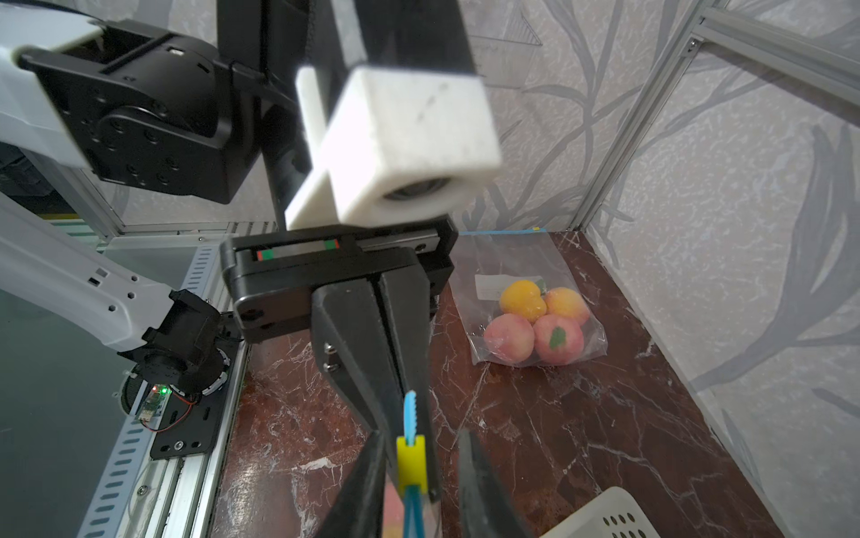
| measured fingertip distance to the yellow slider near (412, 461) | 0.3 in. |
